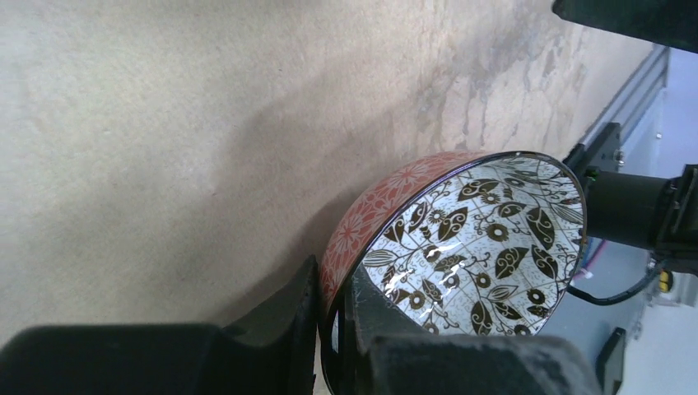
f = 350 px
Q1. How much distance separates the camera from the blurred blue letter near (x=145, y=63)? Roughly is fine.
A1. I can't see the blurred blue letter here.

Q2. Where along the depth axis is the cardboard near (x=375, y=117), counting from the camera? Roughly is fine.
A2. I can't spot any cardboard.

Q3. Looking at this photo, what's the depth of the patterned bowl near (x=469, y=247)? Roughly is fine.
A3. 17 cm.

